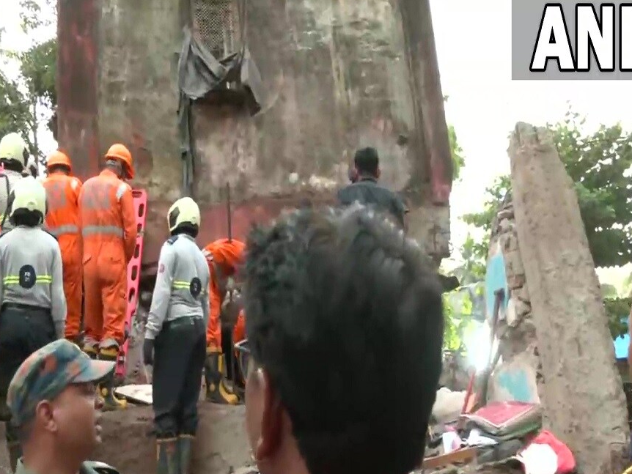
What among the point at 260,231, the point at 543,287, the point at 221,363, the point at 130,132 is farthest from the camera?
the point at 130,132

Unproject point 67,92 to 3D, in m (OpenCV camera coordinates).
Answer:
(-2.69, -1.56, 10.34)

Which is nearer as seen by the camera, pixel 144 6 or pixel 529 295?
pixel 529 295

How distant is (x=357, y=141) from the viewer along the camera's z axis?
11377mm

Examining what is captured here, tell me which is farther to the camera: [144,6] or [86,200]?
[144,6]

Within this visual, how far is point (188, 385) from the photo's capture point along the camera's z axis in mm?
6447

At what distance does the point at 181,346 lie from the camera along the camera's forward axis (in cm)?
638

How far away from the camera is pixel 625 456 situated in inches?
199

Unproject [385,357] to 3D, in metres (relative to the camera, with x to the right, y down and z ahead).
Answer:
(0.09, 0.15, 1.23)

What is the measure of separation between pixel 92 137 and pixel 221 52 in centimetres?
182

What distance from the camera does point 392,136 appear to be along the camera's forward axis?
11528mm

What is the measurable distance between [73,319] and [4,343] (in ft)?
6.20

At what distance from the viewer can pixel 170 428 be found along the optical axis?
6205 mm

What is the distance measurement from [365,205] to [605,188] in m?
13.6

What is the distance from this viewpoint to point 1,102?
2084 centimetres

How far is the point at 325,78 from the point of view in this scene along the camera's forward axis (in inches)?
450

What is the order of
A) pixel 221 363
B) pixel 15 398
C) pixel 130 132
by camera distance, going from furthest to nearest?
1. pixel 130 132
2. pixel 221 363
3. pixel 15 398

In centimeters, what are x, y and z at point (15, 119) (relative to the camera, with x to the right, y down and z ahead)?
(-653, -255, 2071)

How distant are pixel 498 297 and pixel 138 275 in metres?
3.62

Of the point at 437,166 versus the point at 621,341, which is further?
the point at 437,166

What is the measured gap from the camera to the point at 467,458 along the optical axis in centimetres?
561

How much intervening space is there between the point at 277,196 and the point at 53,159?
3.22m

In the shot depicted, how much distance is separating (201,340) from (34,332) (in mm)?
1143
